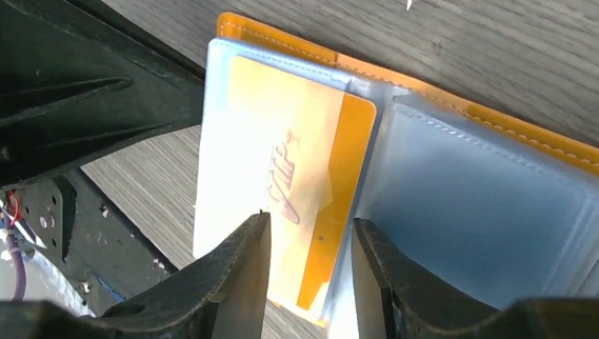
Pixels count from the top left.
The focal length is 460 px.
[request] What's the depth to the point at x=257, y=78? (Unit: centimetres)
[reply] The camera is 15.3 cm from the point at x=257, y=78.
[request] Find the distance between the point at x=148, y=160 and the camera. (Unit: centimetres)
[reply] The point at x=148, y=160 sits about 23.8 cm away.
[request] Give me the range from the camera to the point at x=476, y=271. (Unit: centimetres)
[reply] Maybe 12.3 cm.
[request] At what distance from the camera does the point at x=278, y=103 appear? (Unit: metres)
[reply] I'd estimate 0.152 m.
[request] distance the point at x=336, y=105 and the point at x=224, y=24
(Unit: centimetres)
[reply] That's roughly 6.1 cm.
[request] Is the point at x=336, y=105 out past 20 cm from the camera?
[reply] No
